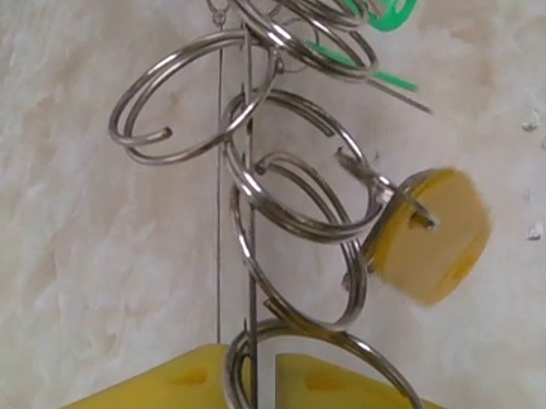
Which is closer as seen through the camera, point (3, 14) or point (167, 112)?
point (167, 112)

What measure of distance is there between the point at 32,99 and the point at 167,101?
16.0 cm

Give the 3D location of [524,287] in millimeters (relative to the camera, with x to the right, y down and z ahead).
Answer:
(98, 32, 235)

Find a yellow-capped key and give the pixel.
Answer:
(430, 235)

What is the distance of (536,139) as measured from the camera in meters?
0.247

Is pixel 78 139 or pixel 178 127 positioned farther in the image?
pixel 78 139

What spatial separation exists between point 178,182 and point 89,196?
3.21 inches

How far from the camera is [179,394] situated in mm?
76

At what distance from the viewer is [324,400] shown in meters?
0.075

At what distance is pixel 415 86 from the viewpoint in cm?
28.4

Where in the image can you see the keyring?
[190, 155]

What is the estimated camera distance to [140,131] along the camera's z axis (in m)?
0.388

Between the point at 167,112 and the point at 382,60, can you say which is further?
the point at 167,112

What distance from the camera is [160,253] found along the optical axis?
348 millimetres

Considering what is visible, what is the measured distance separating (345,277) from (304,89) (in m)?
0.107

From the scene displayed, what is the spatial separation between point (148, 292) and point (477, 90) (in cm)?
20.9

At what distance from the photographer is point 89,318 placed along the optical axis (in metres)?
0.367

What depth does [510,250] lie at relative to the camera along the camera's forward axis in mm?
241

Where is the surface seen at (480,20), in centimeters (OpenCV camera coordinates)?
(9.7, -8.6, 27.4)
